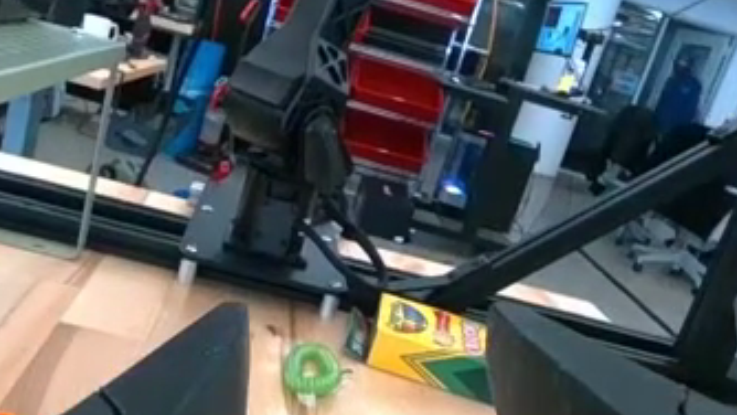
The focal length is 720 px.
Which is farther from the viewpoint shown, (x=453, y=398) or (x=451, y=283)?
(x=451, y=283)

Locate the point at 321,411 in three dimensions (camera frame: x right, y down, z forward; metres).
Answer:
(-0.027, 0.113, 0.394)

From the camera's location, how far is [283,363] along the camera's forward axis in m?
0.432

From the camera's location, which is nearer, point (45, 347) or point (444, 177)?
point (45, 347)

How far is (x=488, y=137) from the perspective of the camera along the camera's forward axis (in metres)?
3.727

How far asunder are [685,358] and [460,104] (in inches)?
132.97

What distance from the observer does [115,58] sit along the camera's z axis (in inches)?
16.96

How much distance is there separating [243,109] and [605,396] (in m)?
0.440

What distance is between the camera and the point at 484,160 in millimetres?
3656

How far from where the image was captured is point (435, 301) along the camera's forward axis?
0.556 meters

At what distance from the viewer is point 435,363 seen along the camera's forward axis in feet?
1.528

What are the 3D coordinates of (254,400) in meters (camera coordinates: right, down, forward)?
(-0.063, 0.106, 0.386)

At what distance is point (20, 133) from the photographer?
1.947 metres

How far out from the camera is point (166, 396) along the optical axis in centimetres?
7.3

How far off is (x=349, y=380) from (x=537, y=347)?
1.192 feet

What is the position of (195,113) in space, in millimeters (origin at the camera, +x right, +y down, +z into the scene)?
(-833, -447, 3365)

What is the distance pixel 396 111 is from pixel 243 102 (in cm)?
344.4

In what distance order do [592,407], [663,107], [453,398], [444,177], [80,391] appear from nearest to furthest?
[592,407], [80,391], [453,398], [444,177], [663,107]

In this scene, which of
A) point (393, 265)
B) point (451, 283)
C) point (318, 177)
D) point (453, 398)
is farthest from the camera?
point (393, 265)

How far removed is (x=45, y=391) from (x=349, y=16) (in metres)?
0.324

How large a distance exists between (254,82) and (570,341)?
1.398ft

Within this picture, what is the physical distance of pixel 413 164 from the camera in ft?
12.859

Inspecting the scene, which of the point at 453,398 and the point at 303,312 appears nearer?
the point at 453,398
